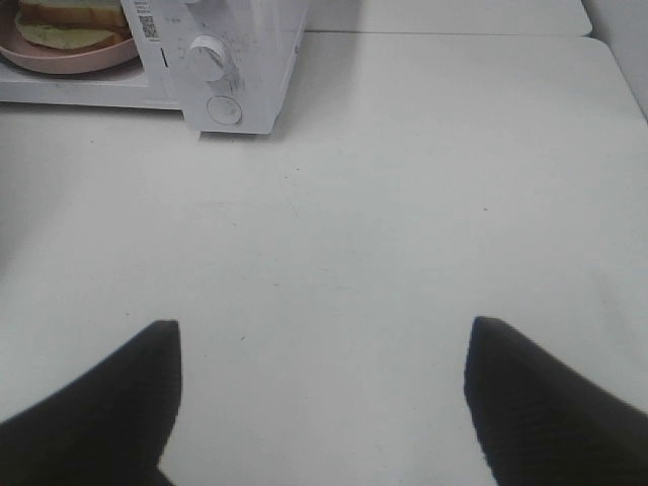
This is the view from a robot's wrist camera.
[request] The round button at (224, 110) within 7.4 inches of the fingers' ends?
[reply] Nope.
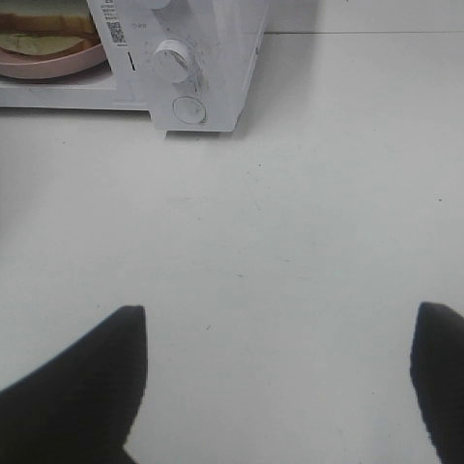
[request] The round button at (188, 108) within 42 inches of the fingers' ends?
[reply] Yep.
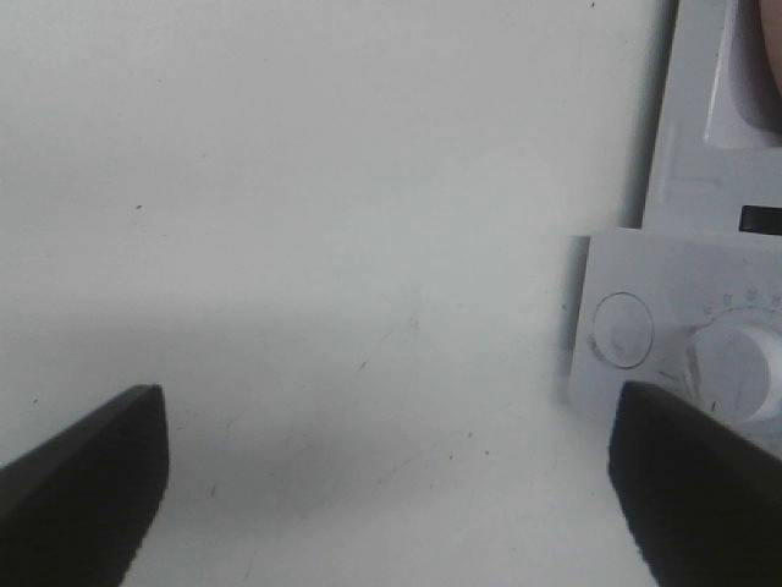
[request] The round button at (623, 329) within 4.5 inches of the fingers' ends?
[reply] Nope.
